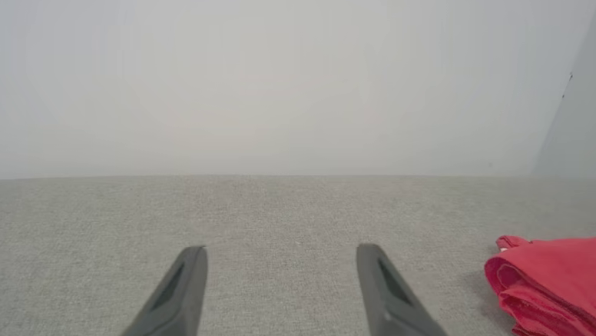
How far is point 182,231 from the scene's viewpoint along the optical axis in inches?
12.82

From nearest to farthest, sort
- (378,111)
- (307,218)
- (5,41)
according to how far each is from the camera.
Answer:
1. (307,218)
2. (5,41)
3. (378,111)

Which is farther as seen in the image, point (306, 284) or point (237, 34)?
point (237, 34)

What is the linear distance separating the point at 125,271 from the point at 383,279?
24.3 cm

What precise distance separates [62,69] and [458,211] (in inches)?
21.27

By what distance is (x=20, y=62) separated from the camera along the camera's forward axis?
50.8cm

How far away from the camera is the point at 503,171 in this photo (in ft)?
2.456

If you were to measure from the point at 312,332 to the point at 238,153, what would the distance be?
16.54 inches

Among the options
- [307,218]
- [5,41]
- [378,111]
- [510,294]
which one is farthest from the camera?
[378,111]

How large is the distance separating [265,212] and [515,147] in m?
0.586

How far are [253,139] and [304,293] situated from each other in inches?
15.22

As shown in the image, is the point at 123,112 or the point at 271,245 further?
the point at 123,112

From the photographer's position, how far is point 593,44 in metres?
0.678

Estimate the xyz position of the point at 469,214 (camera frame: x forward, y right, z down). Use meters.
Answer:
(0.389, 0.178, 0.049)

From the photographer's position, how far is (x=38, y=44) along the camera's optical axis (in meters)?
0.506

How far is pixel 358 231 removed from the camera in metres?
0.343

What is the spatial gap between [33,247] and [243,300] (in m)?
0.187

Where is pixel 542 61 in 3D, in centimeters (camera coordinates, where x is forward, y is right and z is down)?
(67.7, 42.2, -18.3)

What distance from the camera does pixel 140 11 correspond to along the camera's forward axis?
0.520 m

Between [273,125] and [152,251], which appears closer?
[152,251]

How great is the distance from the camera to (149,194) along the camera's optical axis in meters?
0.393

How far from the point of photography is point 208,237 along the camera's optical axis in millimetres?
318

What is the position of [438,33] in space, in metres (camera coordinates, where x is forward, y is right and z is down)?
(0.618, 0.219, -0.207)
